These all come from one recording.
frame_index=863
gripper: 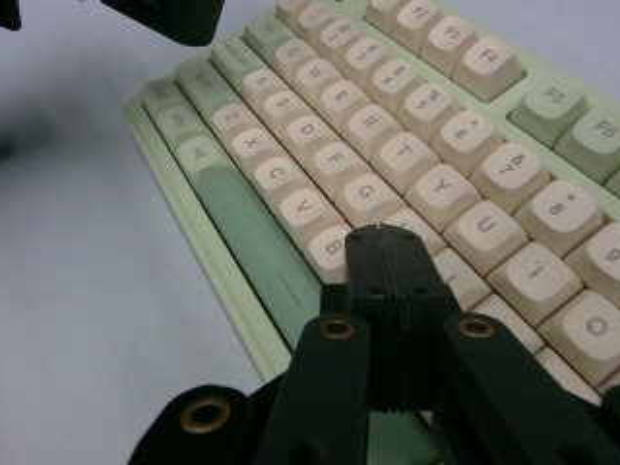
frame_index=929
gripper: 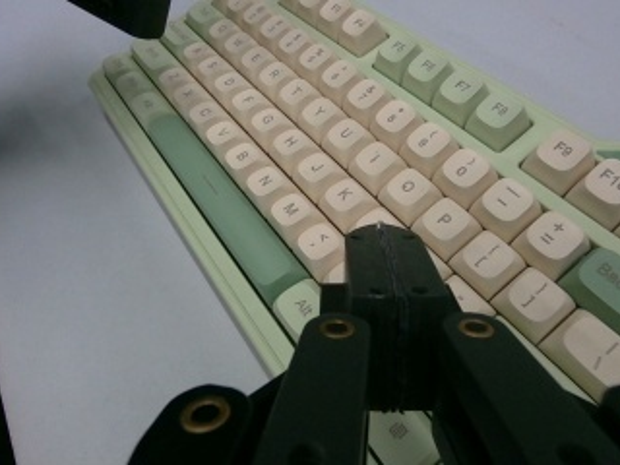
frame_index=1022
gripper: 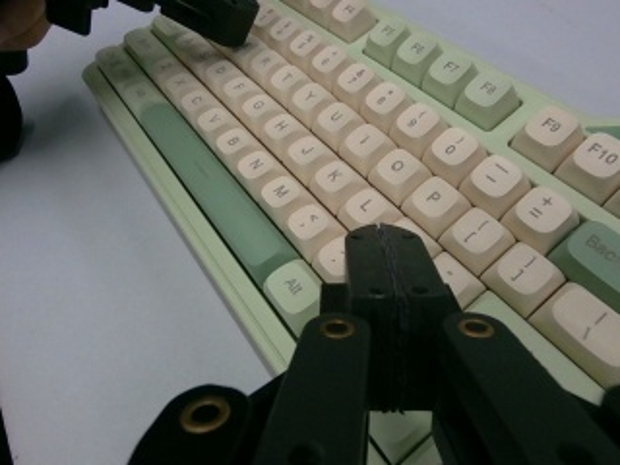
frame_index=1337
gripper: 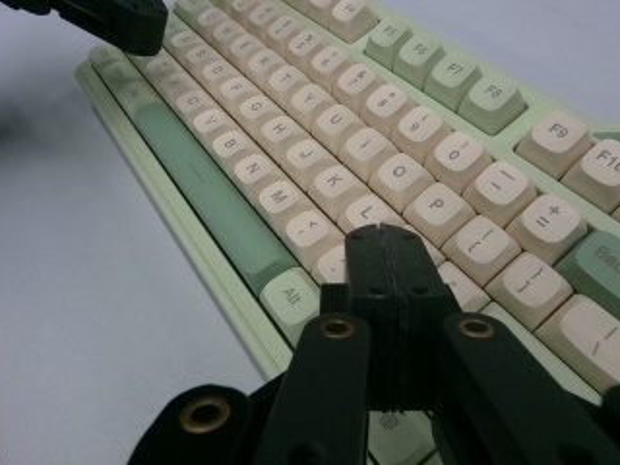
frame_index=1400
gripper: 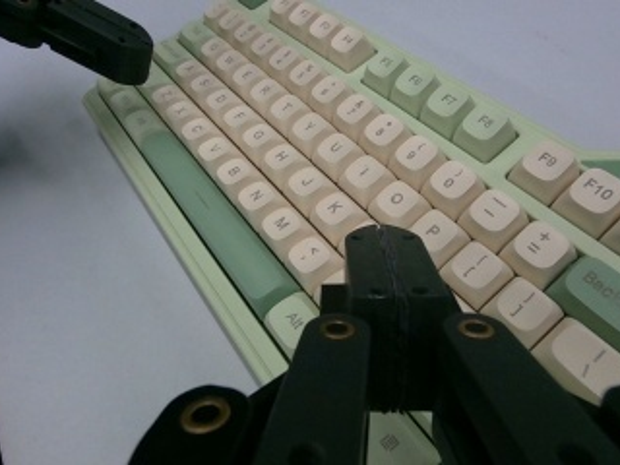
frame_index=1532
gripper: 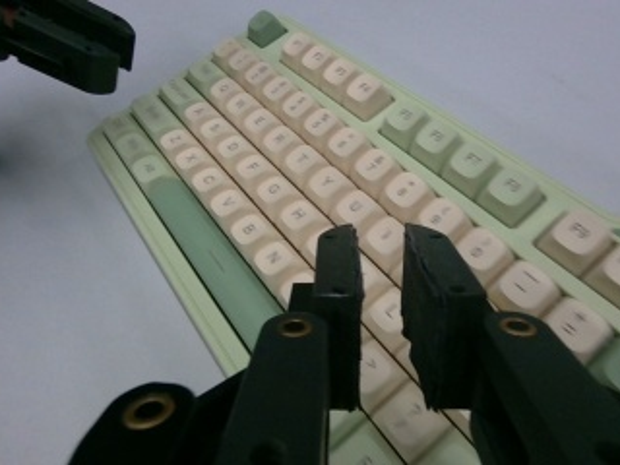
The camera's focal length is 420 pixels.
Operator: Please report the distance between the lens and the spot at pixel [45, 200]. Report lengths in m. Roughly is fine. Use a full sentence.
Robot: The spot at pixel [45, 200] appears at a camera distance of 0.26 m.
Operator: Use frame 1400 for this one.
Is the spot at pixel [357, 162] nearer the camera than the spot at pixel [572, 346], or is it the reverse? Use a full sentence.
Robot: Looking at the spot at pixel [357, 162] and the spot at pixel [572, 346], the camera sits closer to the spot at pixel [572, 346].
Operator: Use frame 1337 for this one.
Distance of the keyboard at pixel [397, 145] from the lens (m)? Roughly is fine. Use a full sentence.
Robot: The camera is separated from the keyboard at pixel [397, 145] by 0.16 m.
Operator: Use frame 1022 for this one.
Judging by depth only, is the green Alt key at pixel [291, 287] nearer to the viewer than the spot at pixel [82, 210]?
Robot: Yes
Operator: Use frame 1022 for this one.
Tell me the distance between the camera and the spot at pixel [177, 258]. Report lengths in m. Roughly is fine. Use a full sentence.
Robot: From the lens, the spot at pixel [177, 258] is about 0.19 m away.
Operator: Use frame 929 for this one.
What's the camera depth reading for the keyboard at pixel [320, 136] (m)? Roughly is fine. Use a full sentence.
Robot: Judging by eye, the keyboard at pixel [320, 136] is 0.18 m from the camera.
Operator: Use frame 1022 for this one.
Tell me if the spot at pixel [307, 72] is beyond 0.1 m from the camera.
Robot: Yes
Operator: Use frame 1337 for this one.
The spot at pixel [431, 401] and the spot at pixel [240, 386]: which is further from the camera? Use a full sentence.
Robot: As for the spot at pixel [431, 401] and the spot at pixel [240, 386], the farther away is the spot at pixel [240, 386].
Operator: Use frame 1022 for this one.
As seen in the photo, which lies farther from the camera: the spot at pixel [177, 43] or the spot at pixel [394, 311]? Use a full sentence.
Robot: Of the spot at pixel [177, 43] and the spot at pixel [394, 311], the one with the larger depth is the spot at pixel [177, 43].
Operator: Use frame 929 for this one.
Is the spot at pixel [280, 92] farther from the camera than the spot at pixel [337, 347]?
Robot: Yes
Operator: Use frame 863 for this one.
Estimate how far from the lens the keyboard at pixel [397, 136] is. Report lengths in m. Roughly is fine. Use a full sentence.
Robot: Along the camera's viewing axis, the keyboard at pixel [397, 136] is 0.14 m out.
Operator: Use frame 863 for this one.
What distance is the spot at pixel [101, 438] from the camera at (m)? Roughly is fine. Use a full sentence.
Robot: Relative to the camera, the spot at pixel [101, 438] sits at a depth of 0.15 m.
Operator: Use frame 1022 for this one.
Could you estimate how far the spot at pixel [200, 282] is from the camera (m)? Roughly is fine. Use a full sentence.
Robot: The z-distance from the camera to the spot at pixel [200, 282] is 0.18 m.
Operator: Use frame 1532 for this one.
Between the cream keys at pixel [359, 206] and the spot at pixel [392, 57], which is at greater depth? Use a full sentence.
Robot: Of the cream keys at pixel [359, 206] and the spot at pixel [392, 57], the one sitting further away is the spot at pixel [392, 57].
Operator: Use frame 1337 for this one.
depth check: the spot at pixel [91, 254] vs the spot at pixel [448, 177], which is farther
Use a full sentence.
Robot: When the spot at pixel [91, 254] and the spot at pixel [448, 177] are compared by camera distance, the farther is the spot at pixel [91, 254].
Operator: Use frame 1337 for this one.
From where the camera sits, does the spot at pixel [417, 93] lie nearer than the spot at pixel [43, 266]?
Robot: Yes
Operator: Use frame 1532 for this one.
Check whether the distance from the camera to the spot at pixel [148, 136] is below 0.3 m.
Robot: Yes
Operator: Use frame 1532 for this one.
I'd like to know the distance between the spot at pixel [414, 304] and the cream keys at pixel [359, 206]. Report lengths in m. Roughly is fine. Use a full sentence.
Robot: A string stretched from the spot at pixel [414, 304] to the cream keys at pixel [359, 206] would measure 0.08 m.
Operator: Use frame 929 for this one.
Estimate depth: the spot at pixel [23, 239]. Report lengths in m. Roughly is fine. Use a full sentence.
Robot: The spot at pixel [23, 239] is at a depth of 0.23 m.
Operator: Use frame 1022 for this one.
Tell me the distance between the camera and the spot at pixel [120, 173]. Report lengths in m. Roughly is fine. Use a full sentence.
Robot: The distance between the lens and the spot at pixel [120, 173] is 0.23 m.
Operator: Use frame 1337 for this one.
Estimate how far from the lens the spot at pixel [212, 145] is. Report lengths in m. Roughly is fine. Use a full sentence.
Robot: The scene depth at the spot at pixel [212, 145] is 0.18 m.
